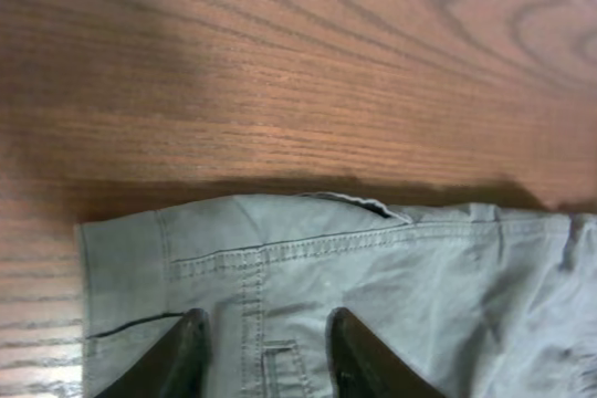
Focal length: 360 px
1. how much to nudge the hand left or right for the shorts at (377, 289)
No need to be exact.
Right 69 mm
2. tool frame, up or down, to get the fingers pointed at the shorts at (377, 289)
Down
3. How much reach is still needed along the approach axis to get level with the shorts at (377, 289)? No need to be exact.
Roughly 107 mm
